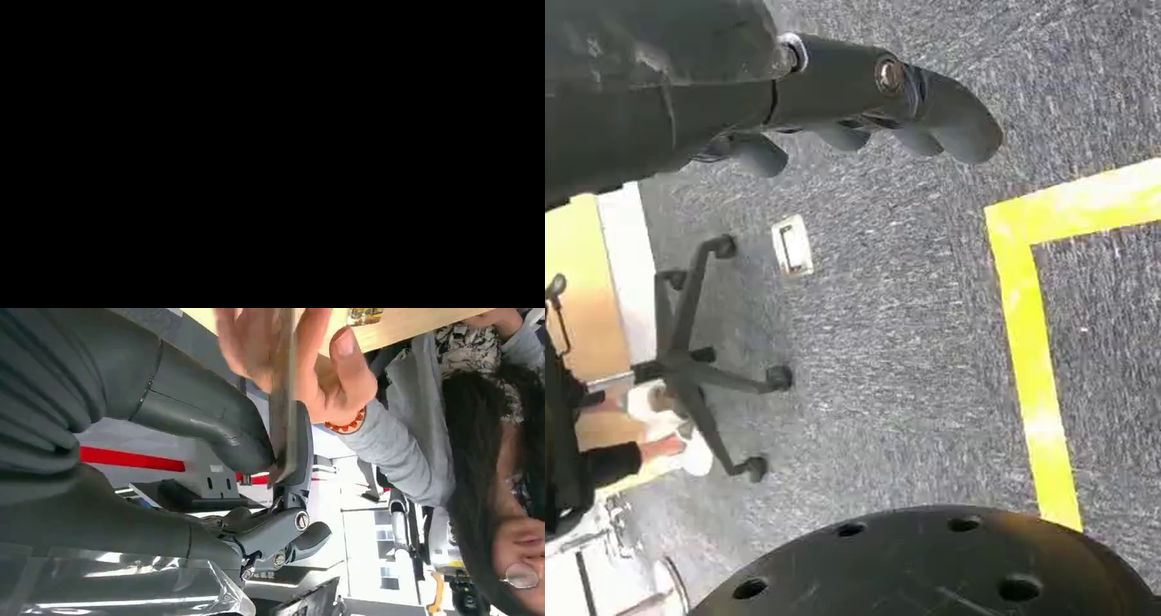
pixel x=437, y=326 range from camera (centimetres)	47.2
